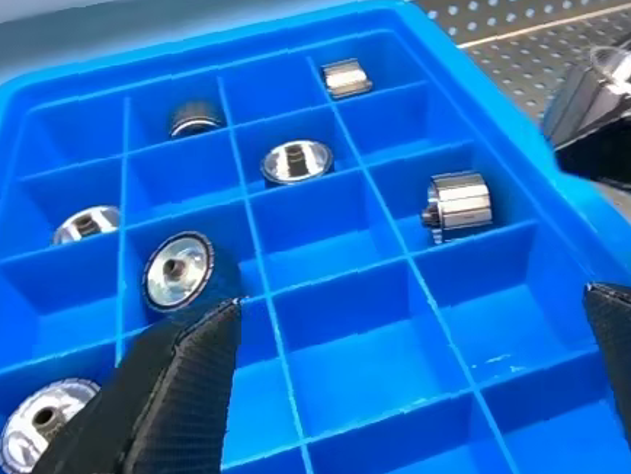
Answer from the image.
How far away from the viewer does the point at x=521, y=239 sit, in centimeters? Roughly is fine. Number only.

21

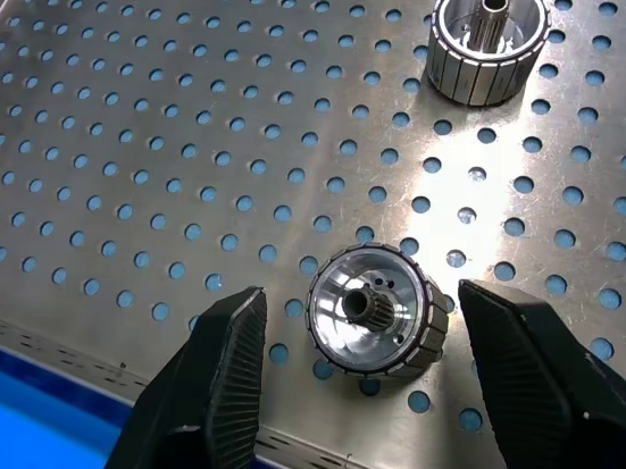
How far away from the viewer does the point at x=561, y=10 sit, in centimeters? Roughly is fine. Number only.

16

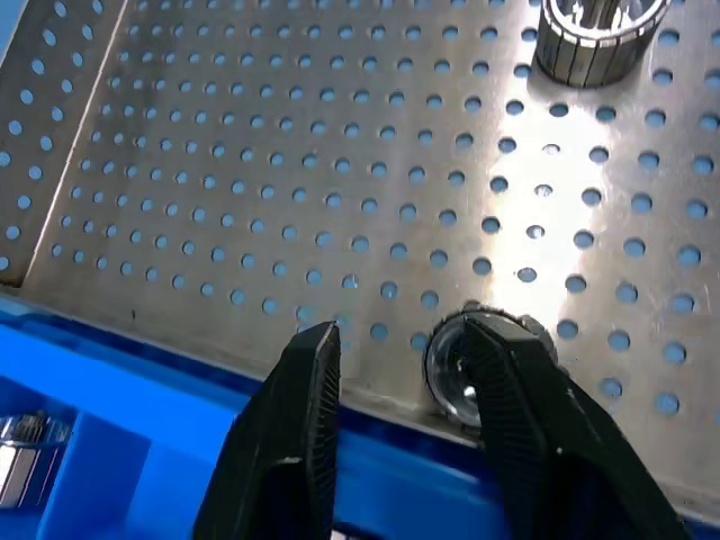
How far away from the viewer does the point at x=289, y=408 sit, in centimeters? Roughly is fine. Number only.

7

